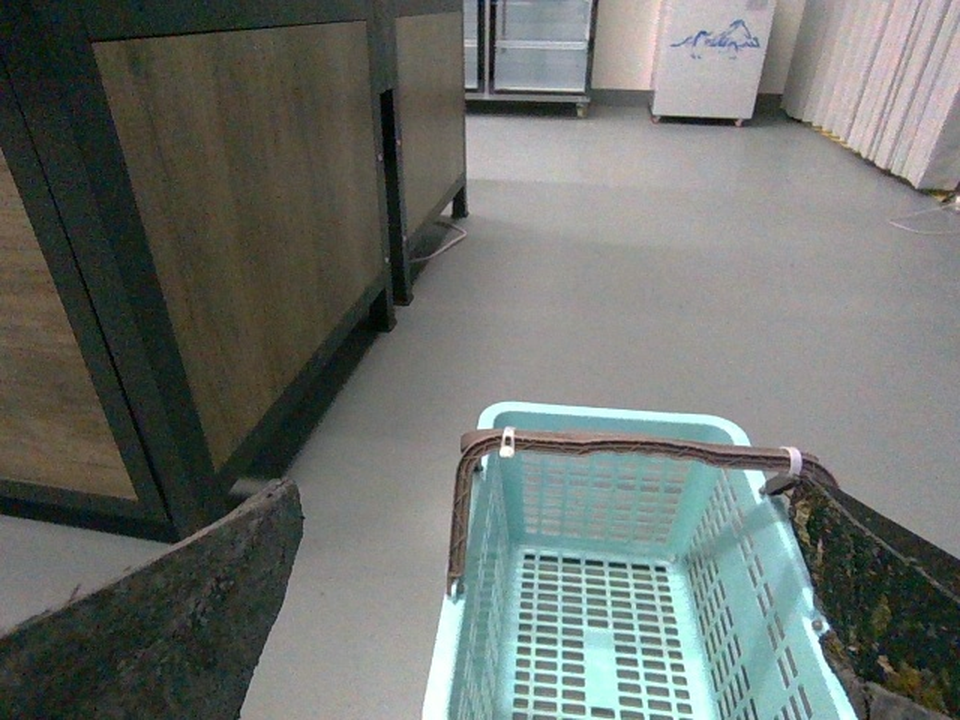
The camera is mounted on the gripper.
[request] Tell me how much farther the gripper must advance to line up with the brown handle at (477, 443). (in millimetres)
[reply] 289
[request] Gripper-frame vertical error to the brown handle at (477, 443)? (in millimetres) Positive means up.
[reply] -208
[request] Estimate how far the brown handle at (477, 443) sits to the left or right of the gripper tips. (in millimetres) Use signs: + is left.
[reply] 10
